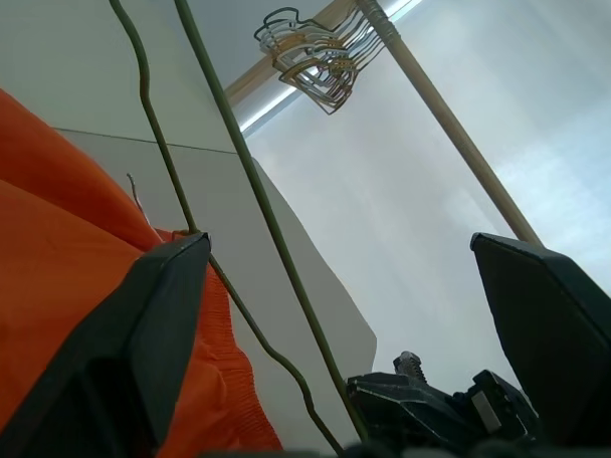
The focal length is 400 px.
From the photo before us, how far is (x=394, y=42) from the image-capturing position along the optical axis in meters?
0.652

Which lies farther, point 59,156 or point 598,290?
point 59,156

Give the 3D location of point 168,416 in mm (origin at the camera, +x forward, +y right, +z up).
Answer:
(75, -26, -36)

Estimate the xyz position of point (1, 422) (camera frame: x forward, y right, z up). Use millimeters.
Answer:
(137, -105, -67)

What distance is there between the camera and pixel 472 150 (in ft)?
2.210

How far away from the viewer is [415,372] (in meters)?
0.212

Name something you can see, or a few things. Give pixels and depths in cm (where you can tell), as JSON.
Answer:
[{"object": "hanger rack", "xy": [314, 59]}, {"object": "shorts", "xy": [43, 275], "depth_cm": 17.6}]

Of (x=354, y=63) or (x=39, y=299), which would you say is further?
(x=354, y=63)

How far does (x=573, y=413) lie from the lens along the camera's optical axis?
6.8 cm

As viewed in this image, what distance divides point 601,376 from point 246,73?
2.352ft

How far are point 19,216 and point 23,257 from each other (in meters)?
0.023

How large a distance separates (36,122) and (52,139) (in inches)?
0.45

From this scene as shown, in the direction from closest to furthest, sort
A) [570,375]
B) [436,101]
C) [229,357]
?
[570,375]
[229,357]
[436,101]

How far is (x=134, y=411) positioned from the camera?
2.57 inches

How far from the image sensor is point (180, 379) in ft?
0.267

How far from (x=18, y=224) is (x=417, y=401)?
19.3 centimetres

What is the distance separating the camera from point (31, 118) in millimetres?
207

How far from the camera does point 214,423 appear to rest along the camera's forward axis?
23.0 centimetres
